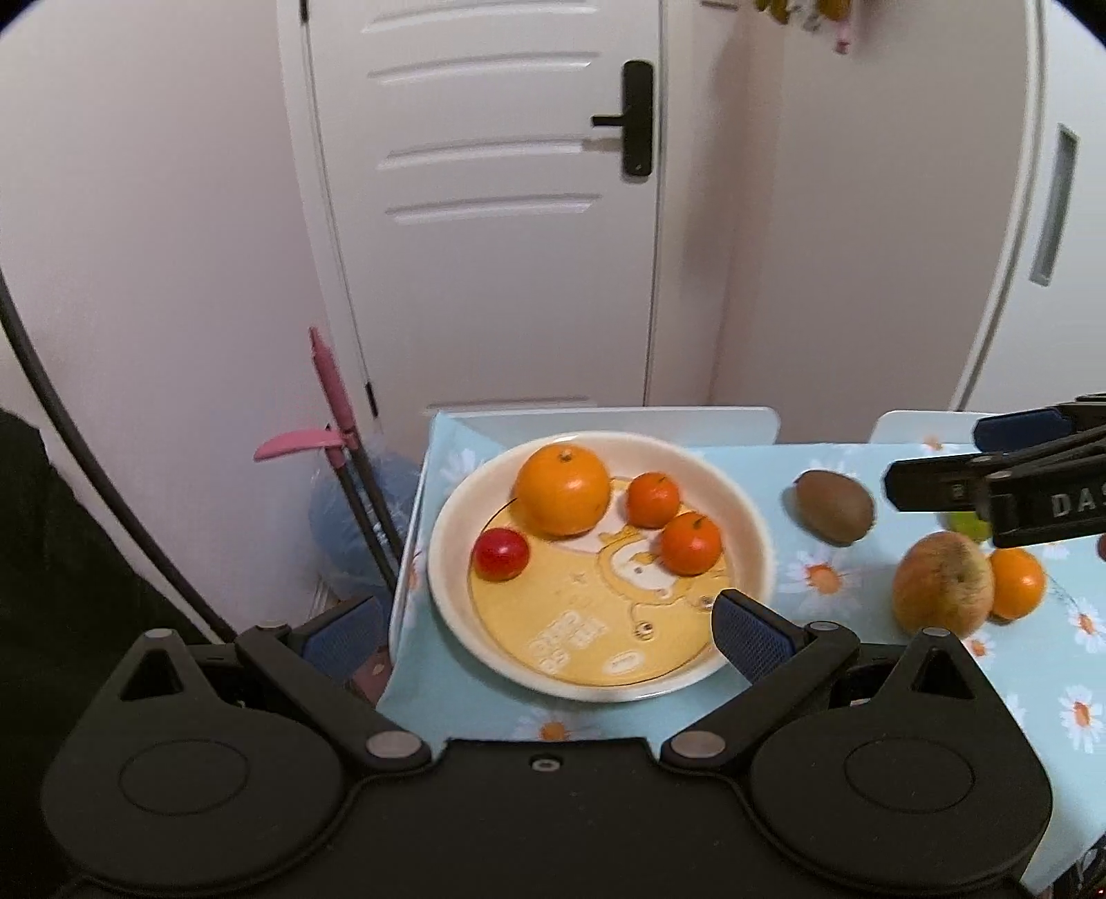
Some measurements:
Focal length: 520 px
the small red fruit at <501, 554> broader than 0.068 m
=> Nope
